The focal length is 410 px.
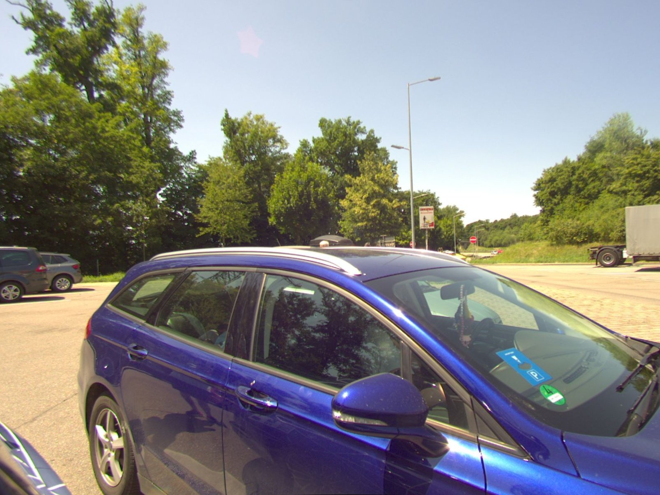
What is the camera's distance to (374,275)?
8.21 feet

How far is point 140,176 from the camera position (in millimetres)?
26609

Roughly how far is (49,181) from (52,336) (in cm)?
2327

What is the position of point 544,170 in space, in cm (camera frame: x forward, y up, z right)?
(5044, 945, 2698)

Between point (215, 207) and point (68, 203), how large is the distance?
9.88 metres

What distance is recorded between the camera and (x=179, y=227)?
37977 millimetres

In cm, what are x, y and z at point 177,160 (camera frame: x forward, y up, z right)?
(4361, 878, -1583)

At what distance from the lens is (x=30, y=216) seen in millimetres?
27135

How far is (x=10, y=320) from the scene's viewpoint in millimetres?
9795

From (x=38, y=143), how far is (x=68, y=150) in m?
1.74

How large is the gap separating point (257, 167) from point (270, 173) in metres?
6.82

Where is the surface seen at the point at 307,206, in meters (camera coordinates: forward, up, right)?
(34.81, 3.36, -1.90)

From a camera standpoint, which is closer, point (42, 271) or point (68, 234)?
point (42, 271)

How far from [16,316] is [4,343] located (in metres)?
3.54

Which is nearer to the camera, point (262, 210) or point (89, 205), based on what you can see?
point (89, 205)

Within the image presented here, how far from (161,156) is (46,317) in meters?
29.0

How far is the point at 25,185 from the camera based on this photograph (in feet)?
83.0

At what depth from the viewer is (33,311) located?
11.3 m

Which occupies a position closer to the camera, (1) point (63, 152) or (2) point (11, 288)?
(2) point (11, 288)

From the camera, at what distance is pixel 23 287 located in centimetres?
1339

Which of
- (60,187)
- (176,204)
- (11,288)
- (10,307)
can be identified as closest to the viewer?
(10,307)

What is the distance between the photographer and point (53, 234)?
27479 mm

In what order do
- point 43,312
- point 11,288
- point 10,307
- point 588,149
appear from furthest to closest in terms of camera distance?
point 588,149
point 11,288
point 10,307
point 43,312
